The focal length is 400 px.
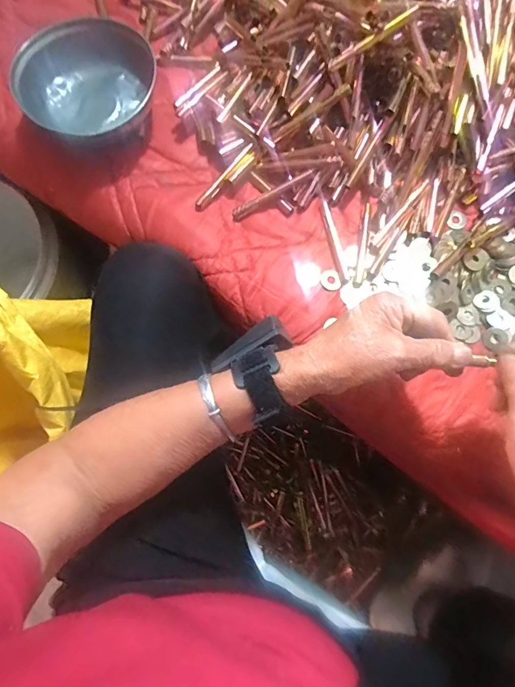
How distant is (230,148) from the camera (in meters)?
0.422

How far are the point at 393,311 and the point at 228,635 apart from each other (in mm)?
270

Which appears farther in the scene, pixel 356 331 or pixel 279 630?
pixel 279 630

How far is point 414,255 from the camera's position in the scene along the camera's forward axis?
0.409 m

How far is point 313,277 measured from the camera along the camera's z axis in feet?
1.325

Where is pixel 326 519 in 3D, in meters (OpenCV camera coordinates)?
(0.115, 0.292, 0.676)

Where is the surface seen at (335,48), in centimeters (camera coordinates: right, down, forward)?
(7.4, -28.1, 38.0)

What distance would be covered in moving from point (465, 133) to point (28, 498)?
0.507m

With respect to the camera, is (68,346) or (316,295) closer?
(316,295)

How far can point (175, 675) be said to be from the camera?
0.782ft

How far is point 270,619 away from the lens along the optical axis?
35.4 centimetres

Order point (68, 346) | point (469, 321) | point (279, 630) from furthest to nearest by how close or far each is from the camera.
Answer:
point (68, 346) > point (469, 321) > point (279, 630)

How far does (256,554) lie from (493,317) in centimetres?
36.8

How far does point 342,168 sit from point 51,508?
40.2cm

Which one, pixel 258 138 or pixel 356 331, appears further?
pixel 258 138

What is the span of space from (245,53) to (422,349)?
0.365 m

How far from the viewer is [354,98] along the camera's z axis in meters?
0.402

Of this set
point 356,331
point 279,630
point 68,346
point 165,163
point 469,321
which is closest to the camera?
point 356,331

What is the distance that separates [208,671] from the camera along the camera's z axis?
0.255 meters

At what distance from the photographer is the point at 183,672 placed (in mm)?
243

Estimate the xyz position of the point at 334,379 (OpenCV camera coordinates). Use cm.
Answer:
(5.6, 2.6, 29.5)

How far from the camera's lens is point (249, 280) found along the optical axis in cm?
40.4

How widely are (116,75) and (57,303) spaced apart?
27.0 cm
